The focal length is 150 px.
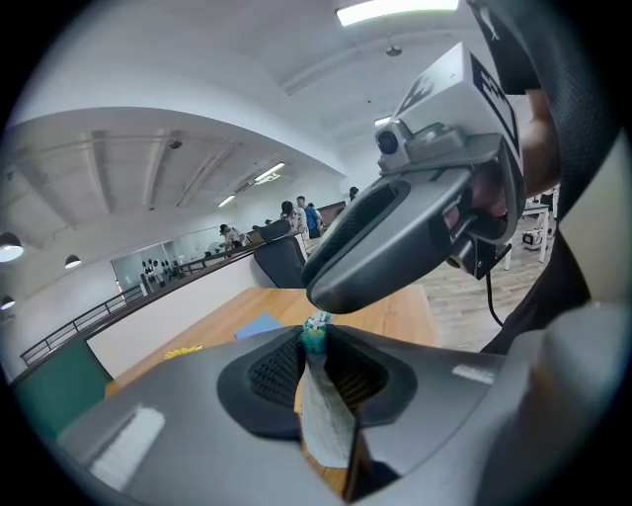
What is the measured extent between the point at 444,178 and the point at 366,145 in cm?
485.0

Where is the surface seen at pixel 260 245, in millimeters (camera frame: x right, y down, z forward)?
(-395, -41, 1019)

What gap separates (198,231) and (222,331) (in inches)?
232.03

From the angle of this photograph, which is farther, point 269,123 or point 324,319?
point 269,123

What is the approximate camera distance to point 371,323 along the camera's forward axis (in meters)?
0.405

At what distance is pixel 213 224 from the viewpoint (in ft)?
17.064

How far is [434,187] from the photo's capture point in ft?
0.234

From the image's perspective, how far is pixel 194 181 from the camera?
11.659 ft

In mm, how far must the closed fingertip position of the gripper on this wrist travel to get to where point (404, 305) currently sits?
442

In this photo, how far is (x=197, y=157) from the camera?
8.825ft

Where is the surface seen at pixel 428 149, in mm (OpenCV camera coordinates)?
(82, -74, 81)

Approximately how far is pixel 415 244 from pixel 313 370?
0.091 meters

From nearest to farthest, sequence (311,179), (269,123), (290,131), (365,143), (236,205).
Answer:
(269,123) → (290,131) → (365,143) → (311,179) → (236,205)

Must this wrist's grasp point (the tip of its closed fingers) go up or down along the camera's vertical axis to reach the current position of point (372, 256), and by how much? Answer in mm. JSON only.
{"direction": "up", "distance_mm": 51}

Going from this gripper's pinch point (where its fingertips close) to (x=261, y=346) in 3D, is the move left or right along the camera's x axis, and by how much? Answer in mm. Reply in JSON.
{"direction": "left", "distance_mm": 32}

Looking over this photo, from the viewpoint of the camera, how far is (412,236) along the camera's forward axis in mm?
68

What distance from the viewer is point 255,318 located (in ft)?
1.905

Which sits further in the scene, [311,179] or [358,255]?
[311,179]

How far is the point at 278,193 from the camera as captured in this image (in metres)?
4.879

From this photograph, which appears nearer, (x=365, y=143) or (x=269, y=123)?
(x=269, y=123)

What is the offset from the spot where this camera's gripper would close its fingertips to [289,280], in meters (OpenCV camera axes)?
(-0.209, 0.169, 1.016)

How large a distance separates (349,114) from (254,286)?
4084 millimetres

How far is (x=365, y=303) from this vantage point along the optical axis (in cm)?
8.4

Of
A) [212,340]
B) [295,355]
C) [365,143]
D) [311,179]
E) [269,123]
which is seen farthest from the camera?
[311,179]

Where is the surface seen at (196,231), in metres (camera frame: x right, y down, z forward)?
(-4.440, -0.729, 4.636)

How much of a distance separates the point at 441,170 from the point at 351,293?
100 mm

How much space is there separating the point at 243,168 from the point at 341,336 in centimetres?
526.1
